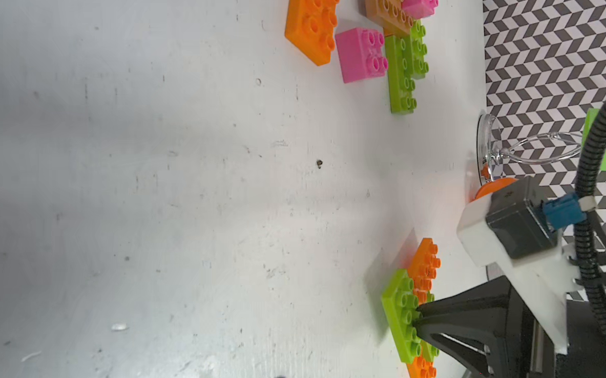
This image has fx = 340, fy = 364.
How far does the camera sit from the orange brick at (314, 1)? Round it. -> The depth of the orange brick at (314, 1) is 0.21 metres.
How far does the camera sit from point (29, 340)? Round it. -> The depth of point (29, 340) is 0.12 metres.
How far does the camera sit from the loose pink square at (360, 52)? Round it. -> The depth of the loose pink square at (360, 52) is 0.24 metres.
How far does the camera sit from point (231, 264)? Round it. -> The depth of point (231, 264) is 0.17 metres.
How far does the camera sit from point (484, 356)? Round it. -> The depth of point (484, 356) is 0.23 metres.
How far does the camera sit from point (192, 108)? Round it. -> The depth of point (192, 108) is 0.16 metres.
Say how far the loose pink square at (360, 52) is from the orange brick at (314, 1). Round it. -> The loose pink square at (360, 52) and the orange brick at (314, 1) sit about 0.05 metres from each other.
